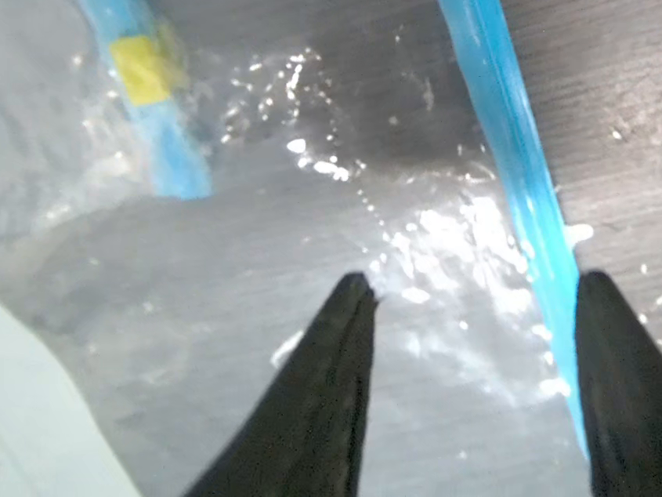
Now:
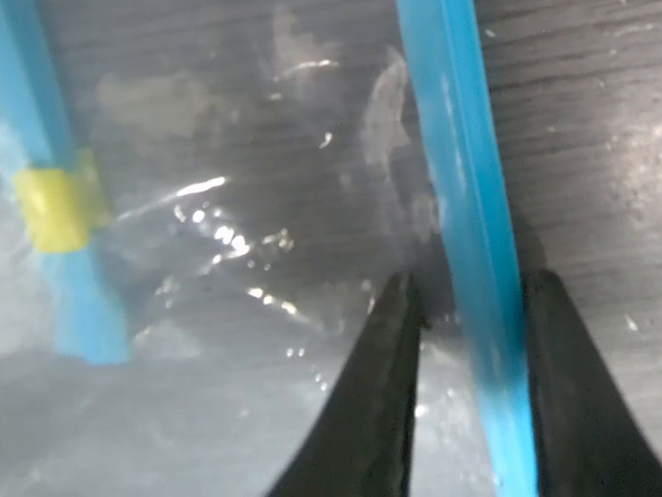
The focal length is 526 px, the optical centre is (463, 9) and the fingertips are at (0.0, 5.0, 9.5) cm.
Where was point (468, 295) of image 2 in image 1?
[489, 117]
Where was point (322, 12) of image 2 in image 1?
out of view
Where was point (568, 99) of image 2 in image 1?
out of view
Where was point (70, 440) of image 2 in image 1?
[174, 268]
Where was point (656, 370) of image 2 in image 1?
[641, 173]
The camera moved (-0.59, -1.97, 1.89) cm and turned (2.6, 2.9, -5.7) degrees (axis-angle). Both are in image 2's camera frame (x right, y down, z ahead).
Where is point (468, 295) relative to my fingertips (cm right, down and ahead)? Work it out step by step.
Match in image 1: (489, 117)
Lens distortion: small
Corrected for the turn = (489, 117) rotated by (-2.6, -2.9, 5.7) degrees = (450, 143)
Disparity in y = 143 - 295 = -152 px
Pixels from centre = 143 - 9 = 134 px
Depth = (focal length * move down - pixels from centre * move ahead) / disparity = (526 * (-1.97) - 134 * 1.89) / (-152) = (-1036.22 - 253.26) / (-152) = -1289.48 / (-152) = 8.5 cm
Right of the camera ≈ 0.1 cm
Down from the camera ≈ 4.3 cm
From the fingertips = (right, down, depth) - fingertips = (0.1, 4.3, 8.5) - (0.0, 5.0, 9.5) = (0.1, -0.7, -1.0) cm
Between the fingers? maybe
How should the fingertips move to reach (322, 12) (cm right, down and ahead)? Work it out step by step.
Match in image 1: out of view, so can't triangulate
Depth ≈ 8.1 cm
Right of the camera = (x - centre x) * depth / focal length = (322 - 463) * 8.1 / 526 = -2.2 cm
Down from the camera = (y - centre y) * depth / focal length = (12 - 9) * 8.1 / 526 = 0.0 cm
From the fingertips = (right, down, depth) - fingertips = (-2.2, 0.0, 8.1) - (0.0, 5.0, 9.5) = (-2.2, -5.0, -1.4) cm
Between the fingers? no
